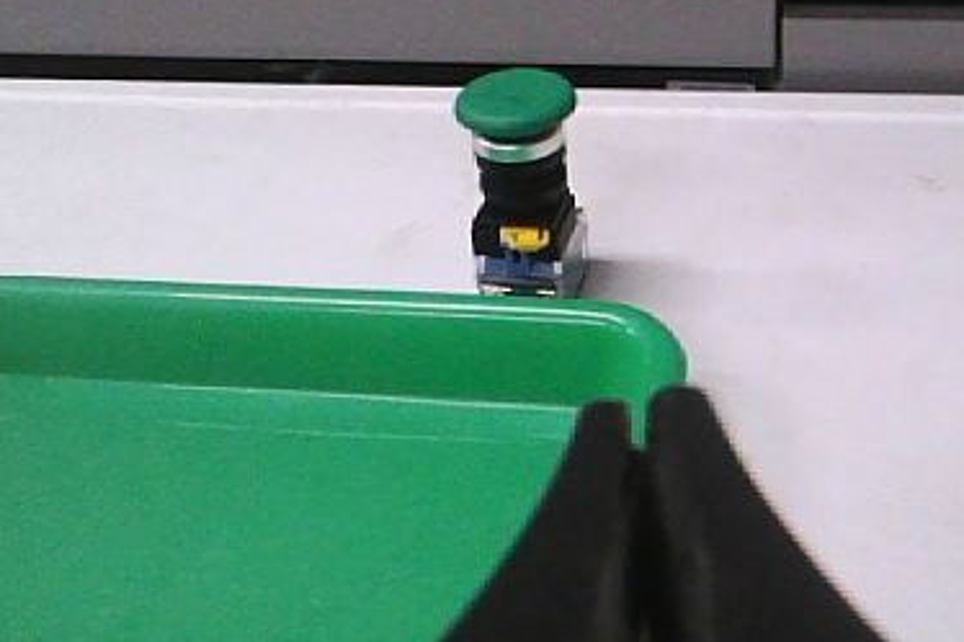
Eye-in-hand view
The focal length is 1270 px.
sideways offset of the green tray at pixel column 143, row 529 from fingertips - 13.7 cm left
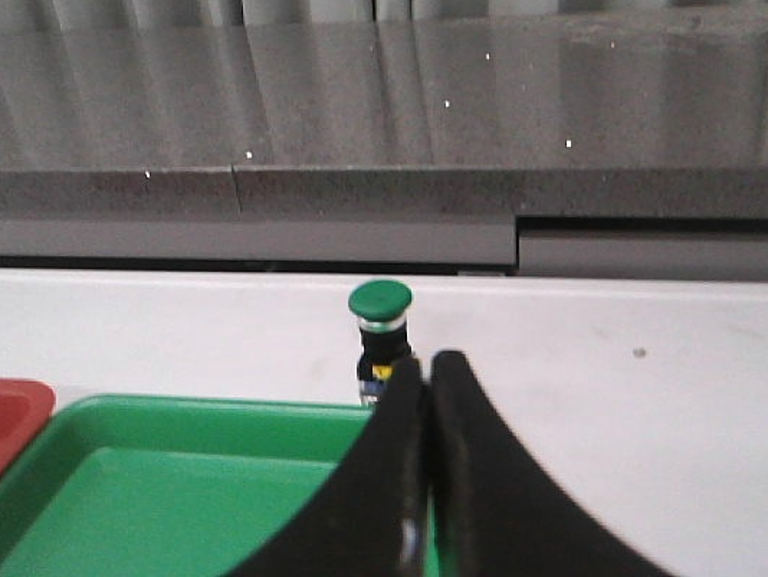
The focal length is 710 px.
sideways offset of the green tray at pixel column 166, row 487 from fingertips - 14.7 cm left
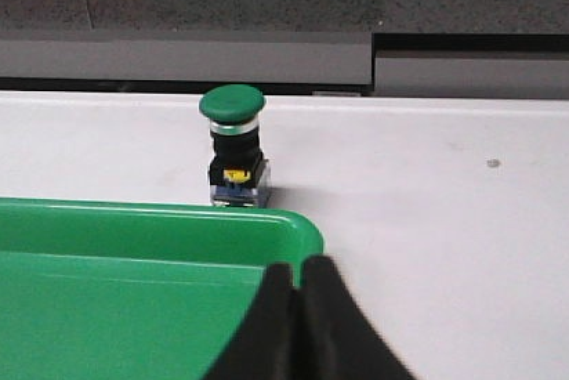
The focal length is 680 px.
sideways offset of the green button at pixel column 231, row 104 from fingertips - 4.0 cm left
